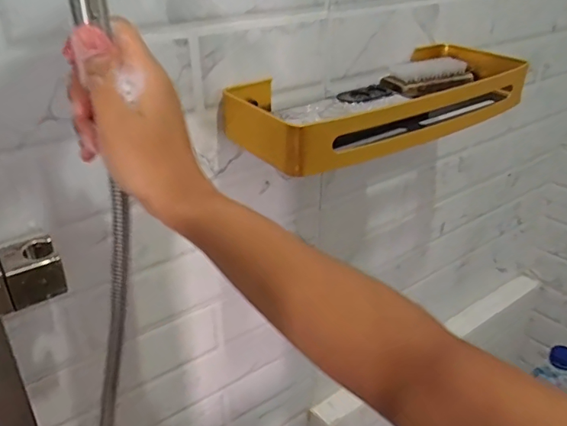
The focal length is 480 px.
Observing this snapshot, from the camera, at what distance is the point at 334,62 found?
50.6 cm

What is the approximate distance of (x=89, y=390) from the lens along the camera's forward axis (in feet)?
1.617

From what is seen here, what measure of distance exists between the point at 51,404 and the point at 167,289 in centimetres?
15.9

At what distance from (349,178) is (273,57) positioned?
0.200m

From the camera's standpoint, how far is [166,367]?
549mm

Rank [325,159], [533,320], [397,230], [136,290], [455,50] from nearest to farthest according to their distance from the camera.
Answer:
[325,159] < [136,290] < [455,50] < [397,230] < [533,320]

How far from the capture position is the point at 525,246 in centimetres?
102.4

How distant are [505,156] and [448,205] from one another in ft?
0.504

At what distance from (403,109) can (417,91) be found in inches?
5.30

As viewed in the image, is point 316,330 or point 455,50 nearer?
point 316,330

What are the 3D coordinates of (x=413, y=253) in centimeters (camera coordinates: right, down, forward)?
(20.8, 6.5, 77.9)

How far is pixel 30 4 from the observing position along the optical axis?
0.322m

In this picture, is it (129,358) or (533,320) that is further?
(533,320)

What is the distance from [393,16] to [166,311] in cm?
40.9

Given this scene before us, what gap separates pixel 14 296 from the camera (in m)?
0.336

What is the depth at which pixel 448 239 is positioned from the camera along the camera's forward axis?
812mm

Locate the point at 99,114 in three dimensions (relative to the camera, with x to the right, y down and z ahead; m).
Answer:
(-0.104, -0.055, 0.263)

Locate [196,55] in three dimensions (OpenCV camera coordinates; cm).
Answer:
(-7.6, -13.8, 41.2)

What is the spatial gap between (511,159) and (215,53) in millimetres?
615

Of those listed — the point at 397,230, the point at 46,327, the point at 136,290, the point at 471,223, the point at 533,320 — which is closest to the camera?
the point at 46,327

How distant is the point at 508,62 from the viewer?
538 mm

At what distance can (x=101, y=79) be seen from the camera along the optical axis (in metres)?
0.262

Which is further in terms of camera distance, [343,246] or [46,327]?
[343,246]
